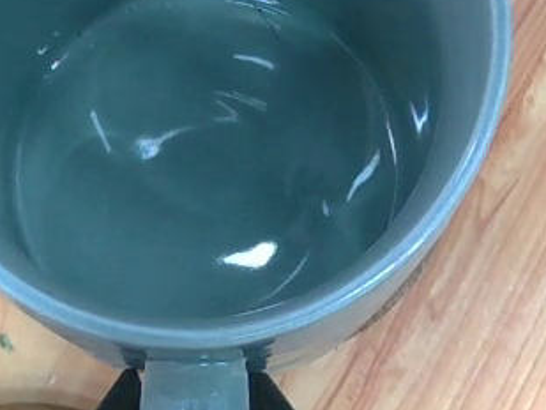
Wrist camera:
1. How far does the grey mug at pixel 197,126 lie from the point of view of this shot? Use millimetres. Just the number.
158
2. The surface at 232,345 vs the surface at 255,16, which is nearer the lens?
surface at 232,345
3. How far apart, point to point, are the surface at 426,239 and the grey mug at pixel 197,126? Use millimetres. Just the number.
67
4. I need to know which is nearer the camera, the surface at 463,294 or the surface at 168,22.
surface at 168,22
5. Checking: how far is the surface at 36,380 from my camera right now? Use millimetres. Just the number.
203
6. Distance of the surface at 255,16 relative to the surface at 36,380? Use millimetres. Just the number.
114
